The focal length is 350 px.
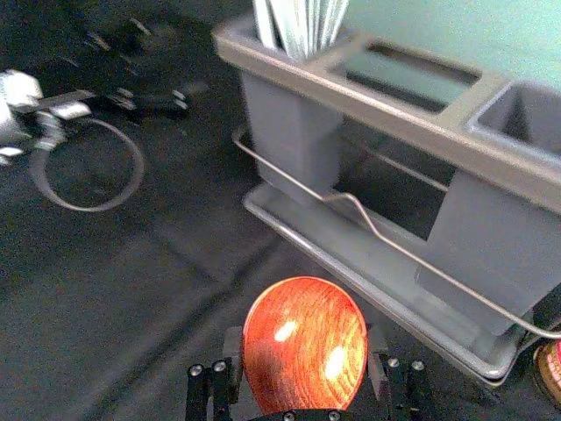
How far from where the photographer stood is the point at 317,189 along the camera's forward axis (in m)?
0.27

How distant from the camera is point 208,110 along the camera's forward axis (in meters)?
0.45

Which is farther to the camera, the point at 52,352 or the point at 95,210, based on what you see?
the point at 95,210

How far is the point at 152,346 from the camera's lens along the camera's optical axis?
0.26 meters

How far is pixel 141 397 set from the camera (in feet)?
0.77

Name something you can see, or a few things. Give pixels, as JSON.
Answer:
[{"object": "round spoon bowl", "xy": [304, 351]}]

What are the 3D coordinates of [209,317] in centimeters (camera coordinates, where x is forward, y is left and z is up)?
(26.6, 5.4, -8.2)

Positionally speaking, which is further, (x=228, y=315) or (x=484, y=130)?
(x=228, y=315)

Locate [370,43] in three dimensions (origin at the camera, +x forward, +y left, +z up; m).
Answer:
(0.191, -0.050, 0.094)

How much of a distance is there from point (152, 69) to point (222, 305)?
41.8 centimetres

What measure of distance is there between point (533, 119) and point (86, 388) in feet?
1.03

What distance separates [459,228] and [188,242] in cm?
22.4

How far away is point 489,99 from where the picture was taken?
0.479 feet

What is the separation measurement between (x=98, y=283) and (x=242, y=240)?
0.13m

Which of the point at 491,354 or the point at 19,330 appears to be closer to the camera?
the point at 491,354

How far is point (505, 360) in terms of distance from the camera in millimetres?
211

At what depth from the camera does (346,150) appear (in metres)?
0.38

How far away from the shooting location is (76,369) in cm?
24.8
